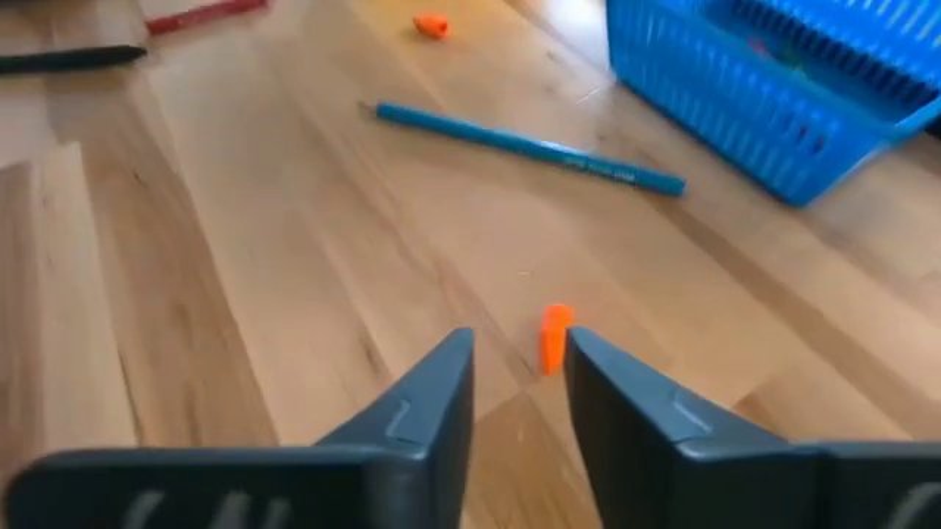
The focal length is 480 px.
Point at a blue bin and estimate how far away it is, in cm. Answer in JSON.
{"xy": [796, 80], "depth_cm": 17.3}
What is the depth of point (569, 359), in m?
0.099
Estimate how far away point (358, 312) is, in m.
0.188
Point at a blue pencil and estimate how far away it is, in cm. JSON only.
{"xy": [547, 152], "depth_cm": 22.8}
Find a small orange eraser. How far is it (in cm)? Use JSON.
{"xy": [560, 313], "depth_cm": 18.0}
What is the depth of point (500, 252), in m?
0.201
